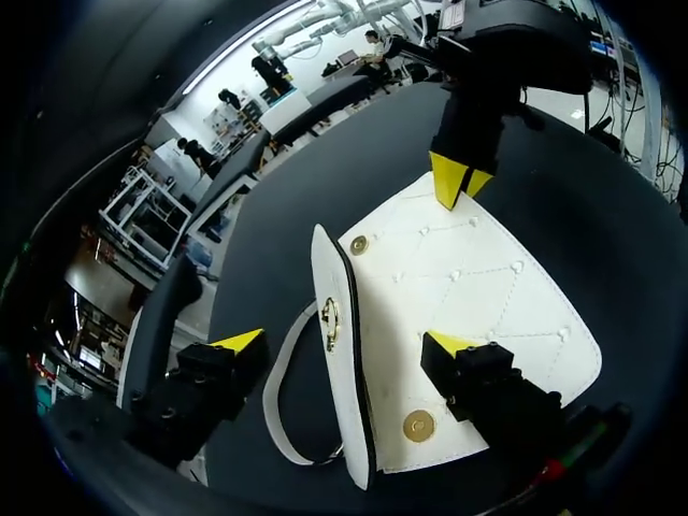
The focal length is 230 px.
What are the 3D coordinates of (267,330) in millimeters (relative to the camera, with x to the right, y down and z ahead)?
(-100, 97, 276)

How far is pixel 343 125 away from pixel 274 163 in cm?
390.5

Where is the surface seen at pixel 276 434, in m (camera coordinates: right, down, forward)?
(-0.067, 0.180, 0.170)

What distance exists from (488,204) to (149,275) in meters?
3.173

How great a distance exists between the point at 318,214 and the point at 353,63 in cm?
532.4

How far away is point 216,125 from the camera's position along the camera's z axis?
4501 millimetres

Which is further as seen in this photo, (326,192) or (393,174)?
(326,192)

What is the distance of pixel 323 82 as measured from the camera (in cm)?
415.9

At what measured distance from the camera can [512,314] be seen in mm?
98

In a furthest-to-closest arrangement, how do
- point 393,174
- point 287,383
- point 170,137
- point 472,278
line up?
point 170,137 → point 393,174 → point 287,383 → point 472,278

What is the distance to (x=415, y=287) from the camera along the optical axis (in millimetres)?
149

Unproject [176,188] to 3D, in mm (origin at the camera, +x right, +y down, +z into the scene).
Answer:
(-3426, -1386, 3607)

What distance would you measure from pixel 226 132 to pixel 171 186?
220.0 cm

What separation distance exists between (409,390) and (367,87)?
154.6 cm

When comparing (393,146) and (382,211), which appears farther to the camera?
(393,146)

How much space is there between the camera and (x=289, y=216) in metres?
0.421

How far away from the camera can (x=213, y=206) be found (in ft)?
4.301

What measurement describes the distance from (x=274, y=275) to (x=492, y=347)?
1.031 feet

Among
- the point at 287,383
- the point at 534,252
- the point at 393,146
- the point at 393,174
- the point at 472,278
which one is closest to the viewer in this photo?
the point at 472,278

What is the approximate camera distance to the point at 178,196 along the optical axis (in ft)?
11.805

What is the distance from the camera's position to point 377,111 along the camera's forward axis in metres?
0.526

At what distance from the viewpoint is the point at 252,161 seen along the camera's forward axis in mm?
1300
